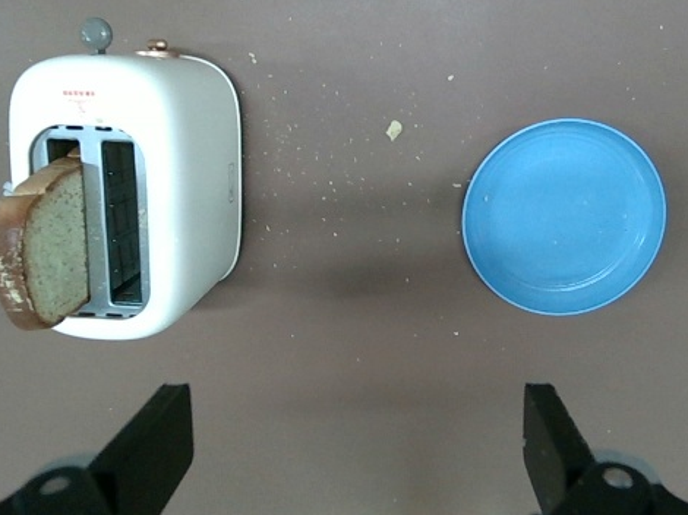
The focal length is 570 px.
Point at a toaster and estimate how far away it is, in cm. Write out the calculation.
Position in the image: (151, 117)
Endpoints: (125, 56), (125, 338)
Size in the image = 338 − 56 = 282 px
Real size ≈ 21.8 cm
Distance from the camera = focal length × real size / size in the image = 570 × 21.8 / 282 = 44.1 cm
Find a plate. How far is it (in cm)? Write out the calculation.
Position in the image: (564, 208)
Endpoints: (463, 216), (665, 216)
Size in the image = 665 − 463 = 202 px
Real size ≈ 19.8 cm
Distance from the camera = focal length × real size / size in the image = 570 × 19.8 / 202 = 55.9 cm
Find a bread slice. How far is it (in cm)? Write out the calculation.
Position in the image: (37, 226)
Endpoints: (35, 173), (43, 328)
Size in the image = √((43 − 35)² + (328 − 173)²) = 155 px
Real size ≈ 10.6 cm
Distance from the camera = focal length × real size / size in the image = 570 × 10.6 / 155 = 39.0 cm
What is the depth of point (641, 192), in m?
0.559
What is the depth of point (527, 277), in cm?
58.5
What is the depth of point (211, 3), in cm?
55.1
